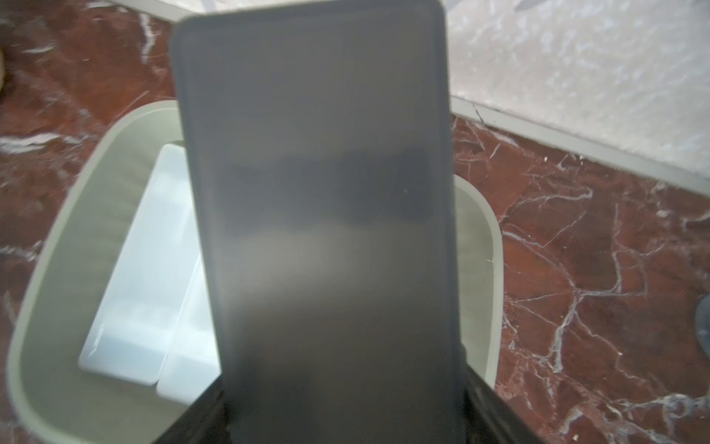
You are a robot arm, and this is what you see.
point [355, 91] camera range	6 cm
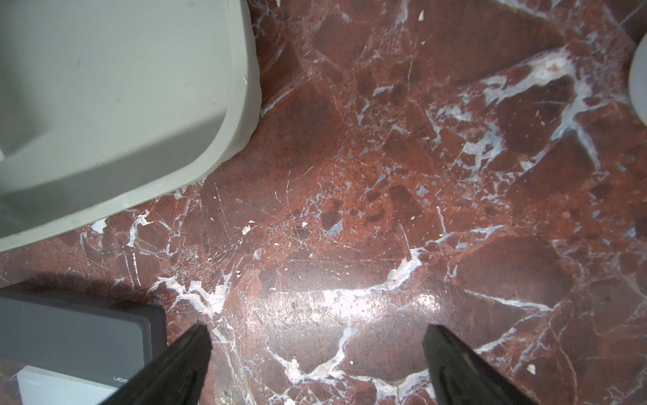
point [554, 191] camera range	15 cm
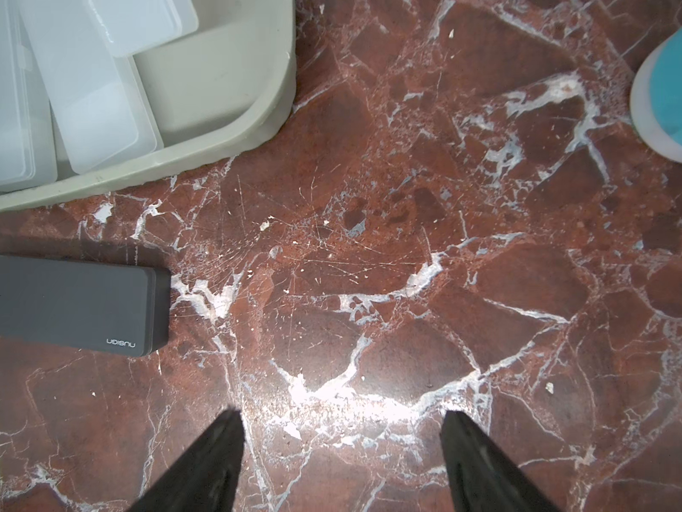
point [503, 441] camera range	21 cm
